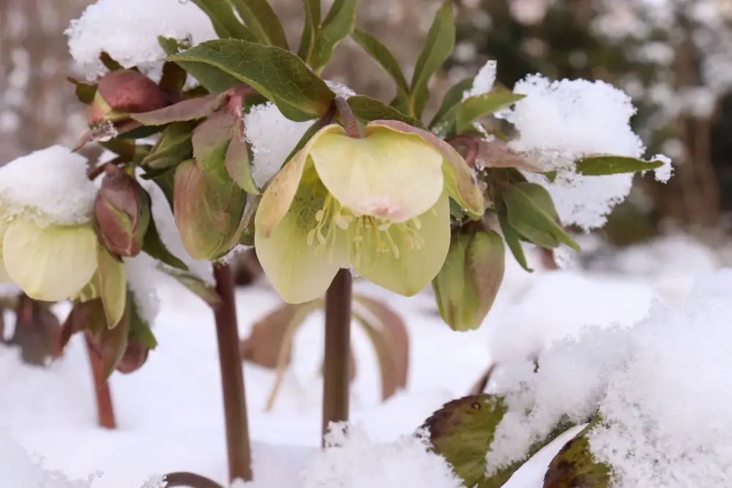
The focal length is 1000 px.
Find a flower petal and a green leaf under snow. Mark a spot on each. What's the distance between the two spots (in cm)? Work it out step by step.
Flower petal: at (380, 173), depth: about 25.3 cm
Green leaf under snow: at (266, 74), depth: about 28.0 cm
Difference in the image plane: about 4.3 cm
Depth difference = 28.0 - 25.3 = 2.7 cm
Straight-line distance = sqrt(difference in the image plane^2 + depth difference^2) = sqrt(4.3^2 + 2.7^2) = 5.1 cm
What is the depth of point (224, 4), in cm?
31.5
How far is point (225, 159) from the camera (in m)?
0.28
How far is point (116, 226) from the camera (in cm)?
30.2
